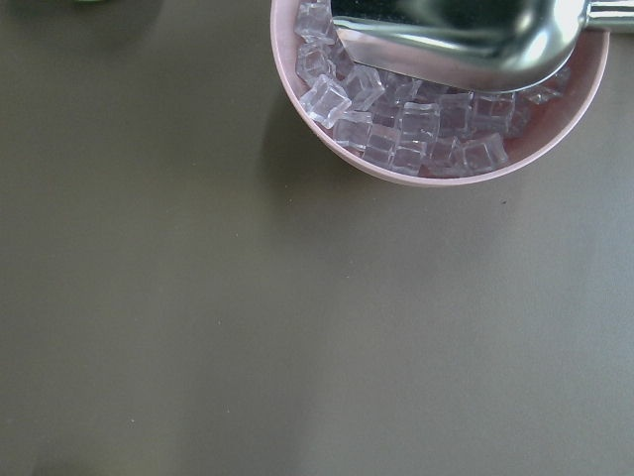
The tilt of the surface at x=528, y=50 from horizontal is 38 degrees.
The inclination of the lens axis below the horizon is 83 degrees.
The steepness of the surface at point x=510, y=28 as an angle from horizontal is 28 degrees.
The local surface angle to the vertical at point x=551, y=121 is 12 degrees.
